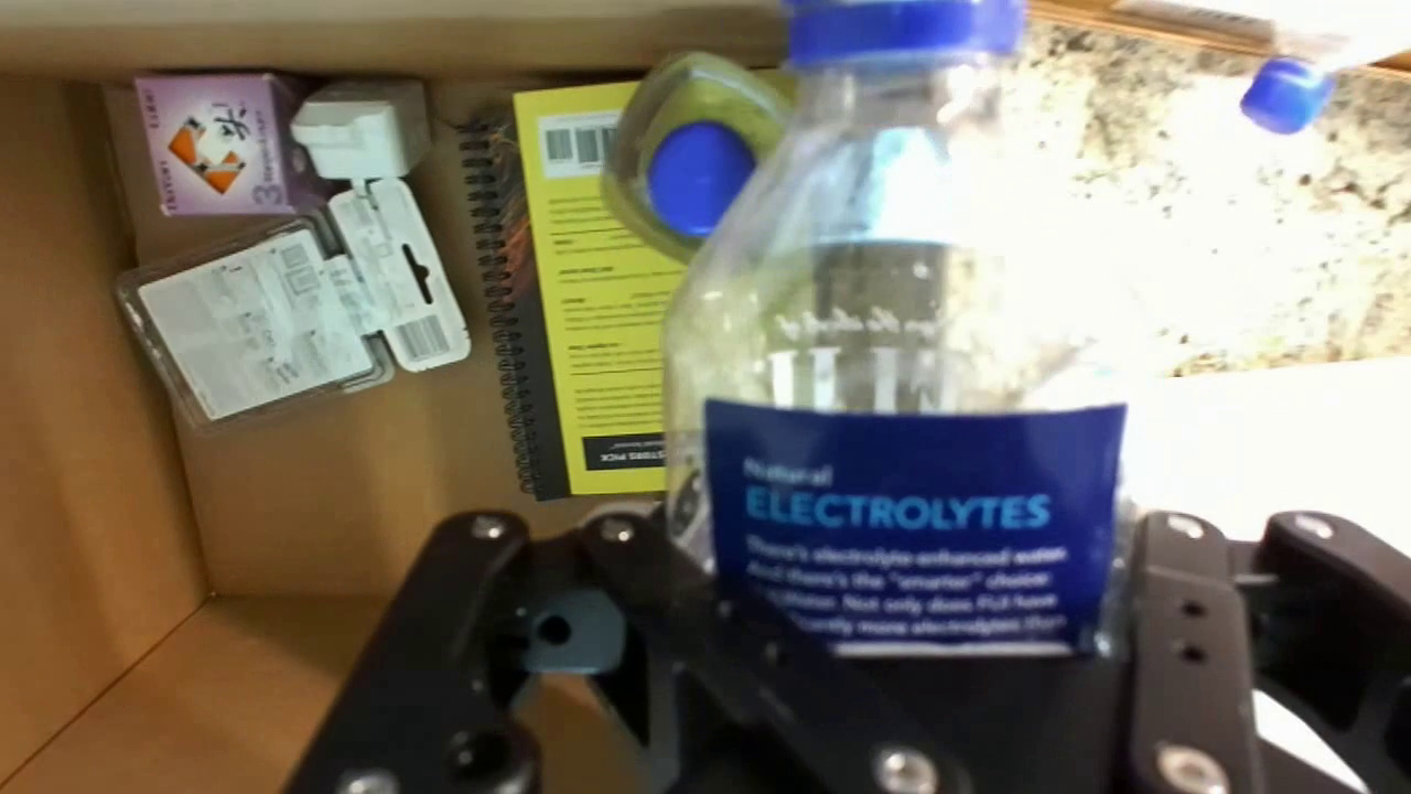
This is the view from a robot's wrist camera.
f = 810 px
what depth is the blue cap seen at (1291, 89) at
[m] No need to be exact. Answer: 0.34 metres from the camera.
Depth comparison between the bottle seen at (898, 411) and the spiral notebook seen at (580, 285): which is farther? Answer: the spiral notebook
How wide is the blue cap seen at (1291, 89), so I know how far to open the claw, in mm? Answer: I'd say 31 millimetres.
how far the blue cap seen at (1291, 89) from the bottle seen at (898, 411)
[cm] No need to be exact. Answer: It comes to 36 centimetres.
